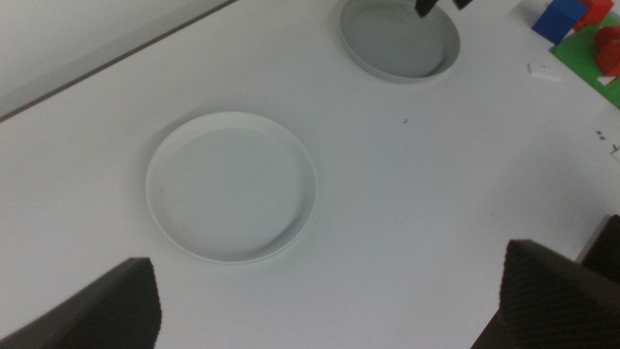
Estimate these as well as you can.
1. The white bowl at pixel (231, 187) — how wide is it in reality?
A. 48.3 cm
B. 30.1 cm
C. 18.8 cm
C
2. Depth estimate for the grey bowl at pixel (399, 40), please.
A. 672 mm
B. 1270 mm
A
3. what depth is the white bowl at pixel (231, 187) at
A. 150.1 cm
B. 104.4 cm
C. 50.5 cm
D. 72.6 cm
C
